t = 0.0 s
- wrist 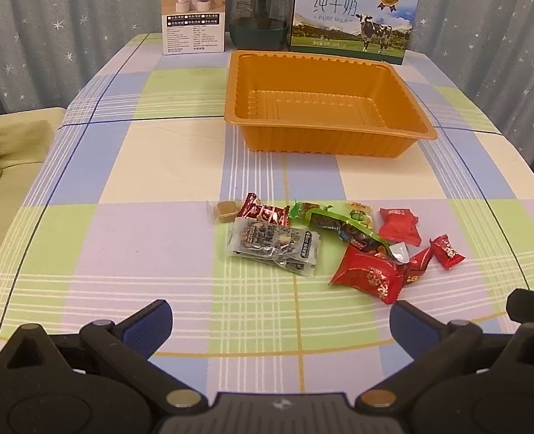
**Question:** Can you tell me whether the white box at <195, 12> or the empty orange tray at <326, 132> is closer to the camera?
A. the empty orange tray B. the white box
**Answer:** A

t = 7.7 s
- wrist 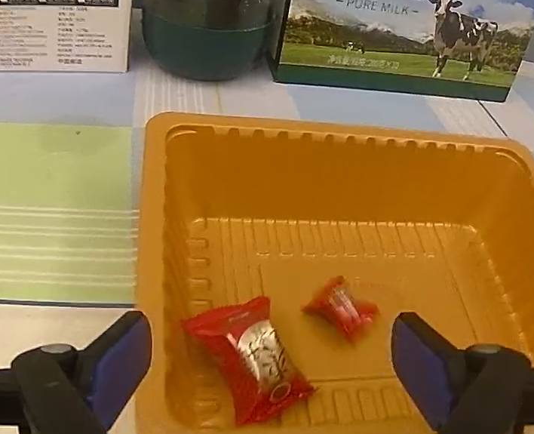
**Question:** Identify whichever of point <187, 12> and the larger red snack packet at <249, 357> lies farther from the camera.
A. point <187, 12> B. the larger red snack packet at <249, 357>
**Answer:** A

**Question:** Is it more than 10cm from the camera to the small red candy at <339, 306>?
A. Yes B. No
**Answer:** A

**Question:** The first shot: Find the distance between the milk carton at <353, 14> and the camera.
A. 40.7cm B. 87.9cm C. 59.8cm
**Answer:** C

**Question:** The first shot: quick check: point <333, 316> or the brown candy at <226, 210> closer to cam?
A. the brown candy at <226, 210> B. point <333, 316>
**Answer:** B

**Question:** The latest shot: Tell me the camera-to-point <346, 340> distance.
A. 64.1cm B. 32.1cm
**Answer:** B

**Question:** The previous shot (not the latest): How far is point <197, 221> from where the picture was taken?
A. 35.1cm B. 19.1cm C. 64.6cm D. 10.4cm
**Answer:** A

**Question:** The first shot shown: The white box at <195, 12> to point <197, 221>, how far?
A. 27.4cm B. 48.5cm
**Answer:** B

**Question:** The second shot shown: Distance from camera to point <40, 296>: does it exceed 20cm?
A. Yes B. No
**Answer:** A

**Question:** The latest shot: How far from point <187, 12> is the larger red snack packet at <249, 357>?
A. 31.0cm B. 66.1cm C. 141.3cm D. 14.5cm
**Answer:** A

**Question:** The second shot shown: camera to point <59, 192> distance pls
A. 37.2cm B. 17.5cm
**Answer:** A

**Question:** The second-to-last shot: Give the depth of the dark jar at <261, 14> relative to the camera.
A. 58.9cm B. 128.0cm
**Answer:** A

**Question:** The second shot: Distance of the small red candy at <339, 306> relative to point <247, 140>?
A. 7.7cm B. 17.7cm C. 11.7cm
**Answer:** C

